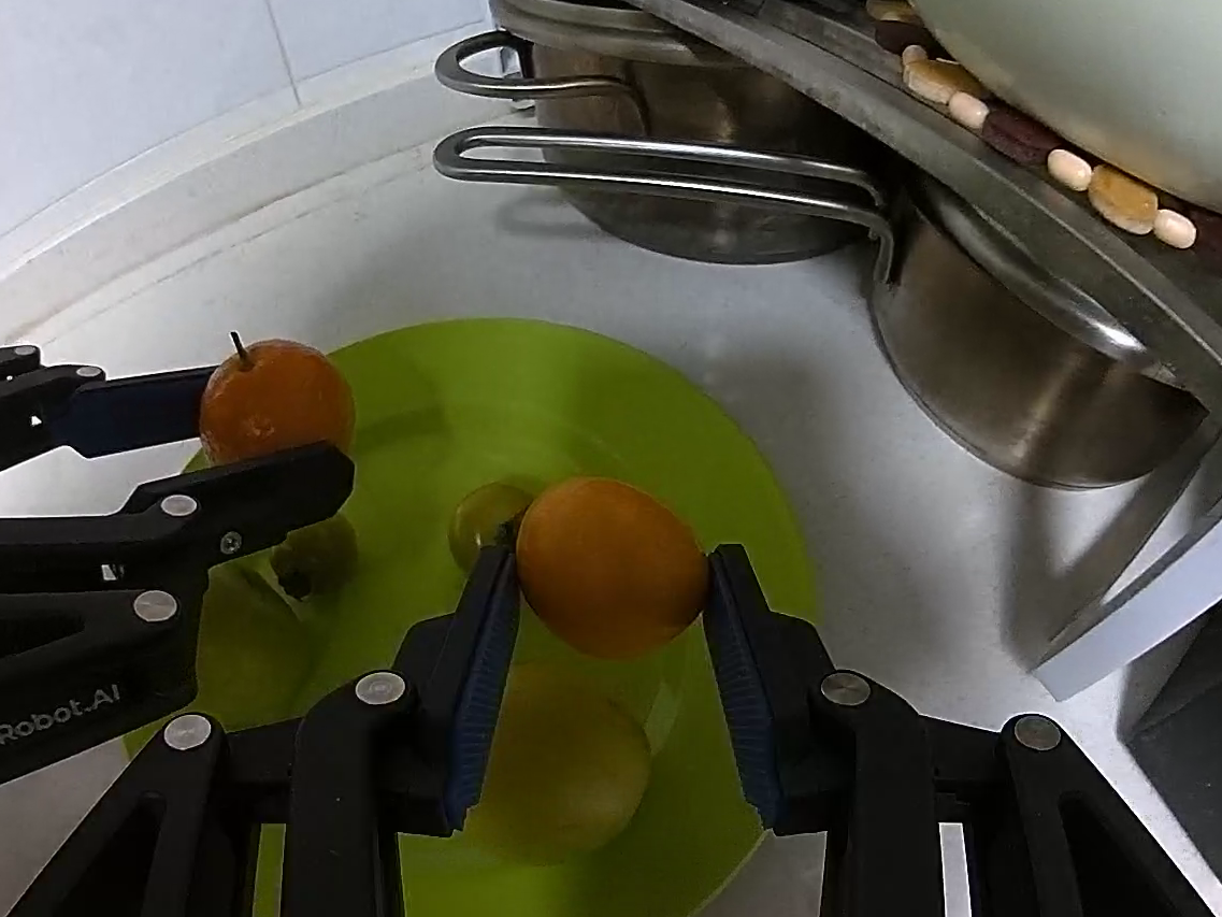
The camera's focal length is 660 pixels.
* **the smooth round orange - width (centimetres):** 4
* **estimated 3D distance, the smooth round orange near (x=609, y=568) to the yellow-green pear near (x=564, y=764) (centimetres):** 5
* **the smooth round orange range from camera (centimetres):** 11
